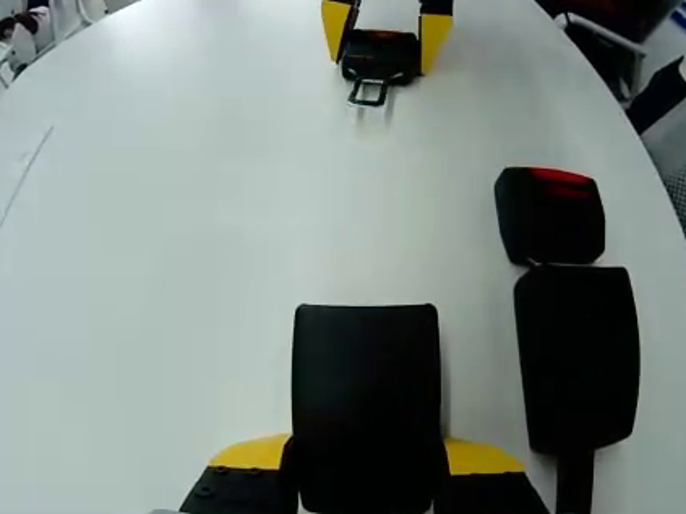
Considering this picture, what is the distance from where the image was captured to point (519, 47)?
0.798ft

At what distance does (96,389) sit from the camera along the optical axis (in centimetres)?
13.4

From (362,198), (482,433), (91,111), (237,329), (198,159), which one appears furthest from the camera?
(91,111)

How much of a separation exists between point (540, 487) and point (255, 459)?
116mm

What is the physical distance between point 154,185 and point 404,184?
15.0 cm

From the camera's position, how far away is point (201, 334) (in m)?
0.144

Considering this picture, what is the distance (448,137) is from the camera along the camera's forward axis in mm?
187

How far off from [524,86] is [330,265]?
0.205 m

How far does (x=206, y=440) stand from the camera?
0.404 feet

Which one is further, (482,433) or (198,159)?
(198,159)

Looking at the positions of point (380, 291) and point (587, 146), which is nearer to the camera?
point (380, 291)

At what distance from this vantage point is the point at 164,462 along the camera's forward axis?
11.8 centimetres

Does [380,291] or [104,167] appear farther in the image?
[104,167]

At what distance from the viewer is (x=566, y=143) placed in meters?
0.184

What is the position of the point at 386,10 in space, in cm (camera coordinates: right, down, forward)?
(4.0, -24.9, 27.9)

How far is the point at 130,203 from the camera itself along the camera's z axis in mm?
184

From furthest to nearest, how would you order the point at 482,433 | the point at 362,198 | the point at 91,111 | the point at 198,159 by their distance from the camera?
the point at 91,111
the point at 198,159
the point at 362,198
the point at 482,433

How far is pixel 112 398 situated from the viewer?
0.132 m

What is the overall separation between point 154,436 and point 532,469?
0.166 meters

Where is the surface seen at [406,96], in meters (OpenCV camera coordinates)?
(0.040, -0.106, 0.206)

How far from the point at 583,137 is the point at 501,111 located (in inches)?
2.51

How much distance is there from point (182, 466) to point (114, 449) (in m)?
0.042

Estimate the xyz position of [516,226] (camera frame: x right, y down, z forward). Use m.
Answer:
(0.076, -0.014, 0.137)
